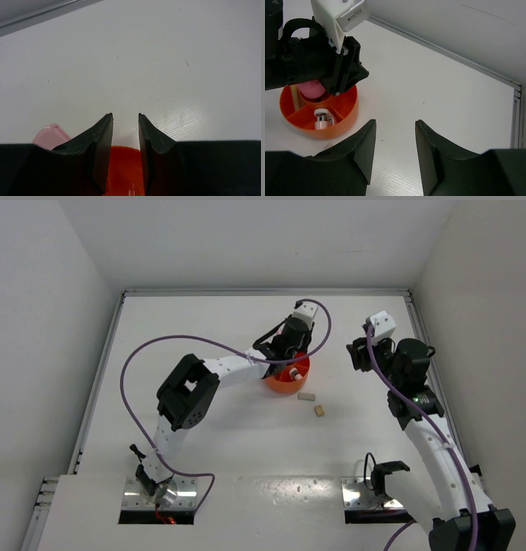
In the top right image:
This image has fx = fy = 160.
is the stubby white tube @ column 321, row 116 left of the jaws
Write 1 for yes and 0 for no. -> 1
gripper to the cream stick @ column 294, row 97: go left or go right? Answer in a sentence. -> Horizontally, the cream stick @ column 294, row 97 is offset from the gripper to the left.
Looking down the gripper's axis, how far ahead of the tips is the cream stick @ column 294, row 97? Answer in a sentence. -> Projected onto the approach axis, the distance from the fingertips to the cream stick @ column 294, row 97 comes to 141 mm.
